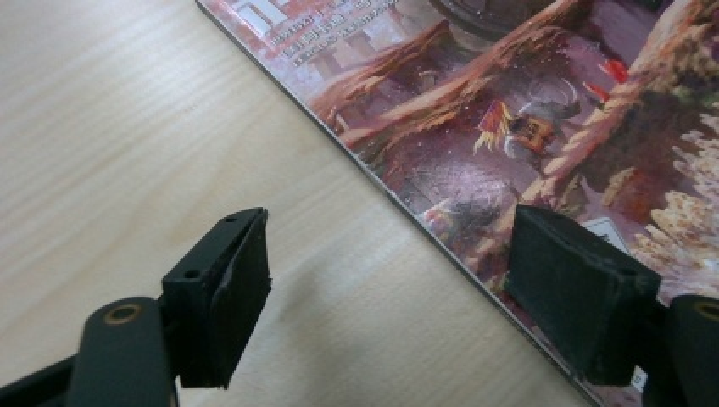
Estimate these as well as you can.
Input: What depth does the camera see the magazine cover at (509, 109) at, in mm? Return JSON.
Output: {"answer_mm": 113}
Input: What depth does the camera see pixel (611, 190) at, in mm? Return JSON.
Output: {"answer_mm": 97}
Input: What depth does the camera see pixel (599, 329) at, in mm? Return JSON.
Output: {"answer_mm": 66}
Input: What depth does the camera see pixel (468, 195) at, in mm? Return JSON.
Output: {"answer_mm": 101}
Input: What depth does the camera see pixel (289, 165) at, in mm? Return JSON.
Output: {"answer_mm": 138}
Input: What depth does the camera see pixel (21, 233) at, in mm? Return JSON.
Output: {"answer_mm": 139}
